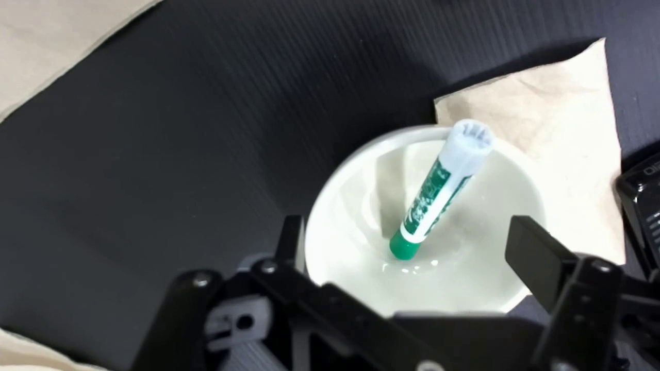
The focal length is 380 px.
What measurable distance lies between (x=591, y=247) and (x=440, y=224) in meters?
0.11

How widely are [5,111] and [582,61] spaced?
0.34m

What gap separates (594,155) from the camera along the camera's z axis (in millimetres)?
244

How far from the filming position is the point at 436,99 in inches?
8.92

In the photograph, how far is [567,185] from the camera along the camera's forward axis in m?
0.25

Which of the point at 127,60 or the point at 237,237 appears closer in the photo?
the point at 127,60

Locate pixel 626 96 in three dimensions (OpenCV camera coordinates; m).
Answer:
(0.179, -0.055, 0.231)

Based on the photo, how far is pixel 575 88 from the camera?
0.23 m

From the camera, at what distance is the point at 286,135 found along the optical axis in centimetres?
23.4

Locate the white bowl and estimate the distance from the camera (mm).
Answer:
(351, 221), 237 mm

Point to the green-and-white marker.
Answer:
[433,201]

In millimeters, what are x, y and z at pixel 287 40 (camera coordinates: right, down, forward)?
(-25, -82, 211)

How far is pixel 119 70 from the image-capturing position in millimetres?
215

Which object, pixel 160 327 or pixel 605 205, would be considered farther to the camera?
pixel 605 205

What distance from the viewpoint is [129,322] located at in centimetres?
29.5

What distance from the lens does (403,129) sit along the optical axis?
0.634 ft

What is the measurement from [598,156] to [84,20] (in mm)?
315

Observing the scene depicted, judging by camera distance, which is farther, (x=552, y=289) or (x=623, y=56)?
(x=623, y=56)

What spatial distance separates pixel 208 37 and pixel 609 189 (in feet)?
0.89
